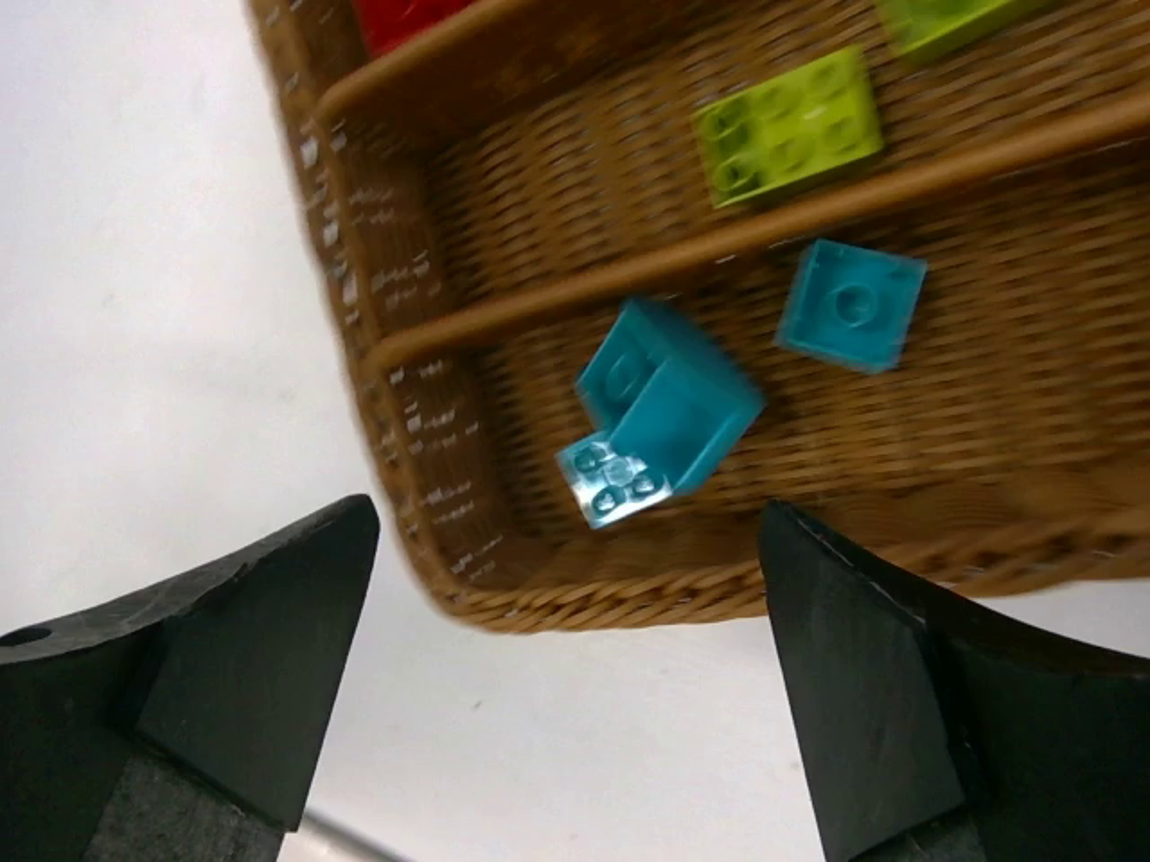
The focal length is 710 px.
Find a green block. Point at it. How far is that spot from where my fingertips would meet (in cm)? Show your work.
Where the fingertips would meet: pixel (563, 515), depth ≈ 14.9 cm
Green block: pixel (804, 124), depth ≈ 21.0 cm
Ahead = object depth - fingertip depth = 21.0 - 14.9 = 6.1 cm
Right of the fingertips ≈ 7.0 cm
Down from the fingertips ≈ -10.9 cm
Straight-line distance = √(ahead² + right² + down²) = √(6.1² + 7.0² + (-10.9)²) = 14.3 cm
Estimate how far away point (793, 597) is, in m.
0.12
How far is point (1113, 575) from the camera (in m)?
0.17
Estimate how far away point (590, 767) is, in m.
0.31
